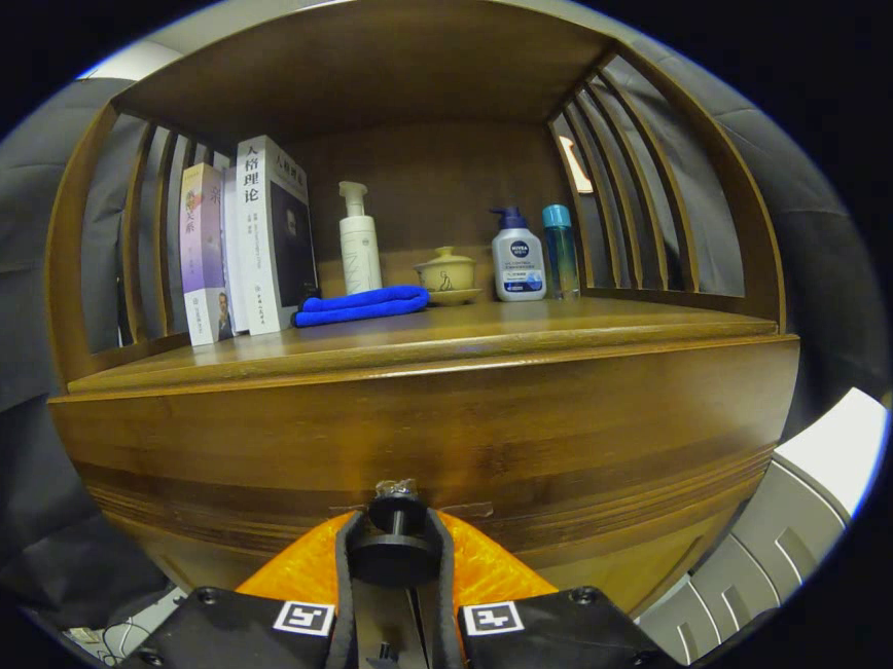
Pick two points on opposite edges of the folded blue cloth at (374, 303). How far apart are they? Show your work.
Physical size: about 14.0 cm
Edge pixels: (295, 314), (429, 296)
Size in the image = sqrt((429 - 295)^2 + (314 - 296)^2) = 135 px
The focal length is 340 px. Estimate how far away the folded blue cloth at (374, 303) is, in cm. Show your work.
Depth = focal length * physical size / size in the image = 340 * 14.0 / 135 = 35.3 cm
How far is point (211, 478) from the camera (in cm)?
15.7
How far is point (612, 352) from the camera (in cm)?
13.0
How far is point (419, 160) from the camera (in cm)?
41.5
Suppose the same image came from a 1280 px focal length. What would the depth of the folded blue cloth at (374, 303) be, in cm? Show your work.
Depth = focal length * physical size / size in the image = 1280 * 14.0 / 135 = 132.7 cm
